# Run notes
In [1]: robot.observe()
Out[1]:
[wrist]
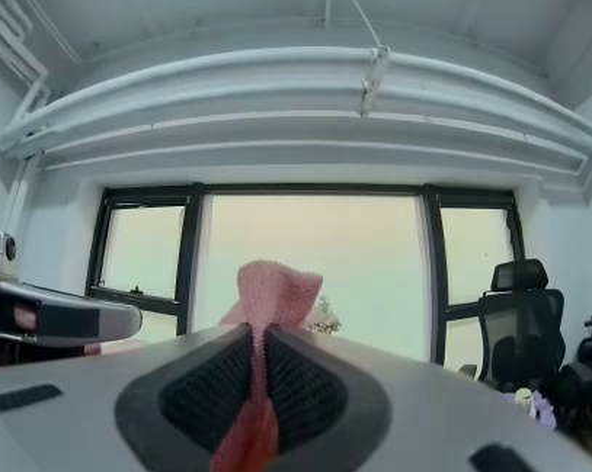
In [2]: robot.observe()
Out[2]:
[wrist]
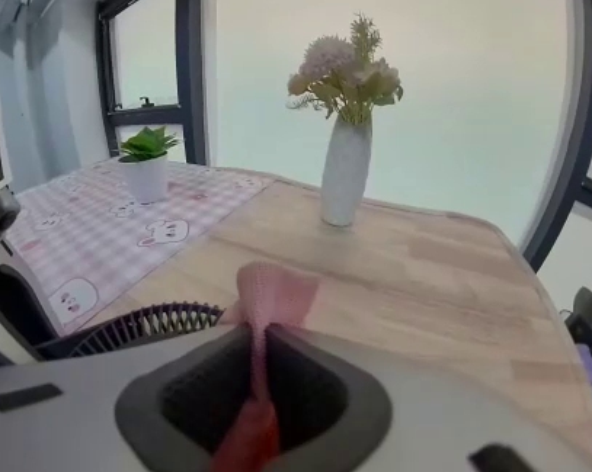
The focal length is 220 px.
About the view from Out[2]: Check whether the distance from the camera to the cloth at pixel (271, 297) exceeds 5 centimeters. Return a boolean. True
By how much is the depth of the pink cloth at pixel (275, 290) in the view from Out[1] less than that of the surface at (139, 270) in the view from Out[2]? 13.3 centimeters.
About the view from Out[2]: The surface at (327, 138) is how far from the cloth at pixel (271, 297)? ~90.1 centimeters.
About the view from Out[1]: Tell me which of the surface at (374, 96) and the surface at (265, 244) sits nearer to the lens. The surface at (374, 96).
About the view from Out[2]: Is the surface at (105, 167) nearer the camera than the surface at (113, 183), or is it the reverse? The surface at (113, 183).
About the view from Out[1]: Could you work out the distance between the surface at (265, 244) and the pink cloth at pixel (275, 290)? ~141.3 centimeters.
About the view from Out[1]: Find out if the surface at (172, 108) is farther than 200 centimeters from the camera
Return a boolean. False
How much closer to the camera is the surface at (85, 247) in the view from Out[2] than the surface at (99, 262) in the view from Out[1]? 114.1 centimeters.
